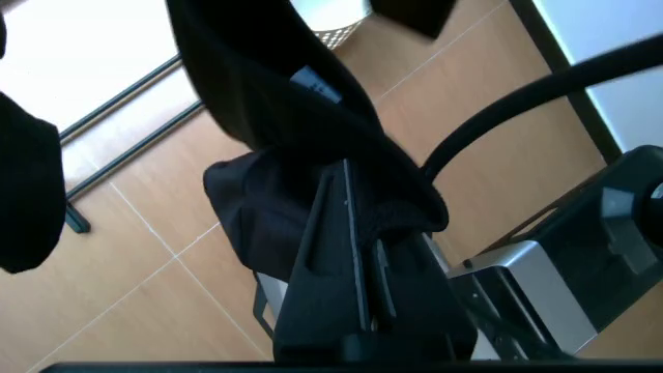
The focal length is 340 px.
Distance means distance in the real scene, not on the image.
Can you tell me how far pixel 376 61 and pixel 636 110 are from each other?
0.977 meters

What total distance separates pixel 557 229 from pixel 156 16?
1292 mm

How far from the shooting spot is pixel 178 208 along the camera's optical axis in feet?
3.847

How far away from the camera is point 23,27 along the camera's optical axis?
42.36 inches

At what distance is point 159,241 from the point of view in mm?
1168

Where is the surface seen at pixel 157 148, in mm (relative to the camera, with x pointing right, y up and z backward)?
(-576, 132, -1150)

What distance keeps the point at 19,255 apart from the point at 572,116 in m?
1.796

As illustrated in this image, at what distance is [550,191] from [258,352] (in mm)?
1354

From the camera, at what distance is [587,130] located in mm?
1422

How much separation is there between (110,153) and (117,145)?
36 millimetres

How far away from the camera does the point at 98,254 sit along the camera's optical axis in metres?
1.135

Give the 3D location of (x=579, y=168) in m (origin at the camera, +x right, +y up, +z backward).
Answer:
(1.094, 0.082, -1.438)

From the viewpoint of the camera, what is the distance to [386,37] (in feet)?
4.186

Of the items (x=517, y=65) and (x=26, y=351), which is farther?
(x=517, y=65)

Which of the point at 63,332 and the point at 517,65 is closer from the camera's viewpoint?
the point at 63,332

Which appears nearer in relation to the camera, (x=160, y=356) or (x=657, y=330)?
(x=160, y=356)

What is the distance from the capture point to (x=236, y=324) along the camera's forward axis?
1.230 meters

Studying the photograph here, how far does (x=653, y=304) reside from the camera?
155.7 cm

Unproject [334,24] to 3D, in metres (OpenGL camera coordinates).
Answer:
(0.027, 0.583, -1.201)

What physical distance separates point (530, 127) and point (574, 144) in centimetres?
22.7

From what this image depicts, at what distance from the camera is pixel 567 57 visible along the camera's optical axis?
1305 mm
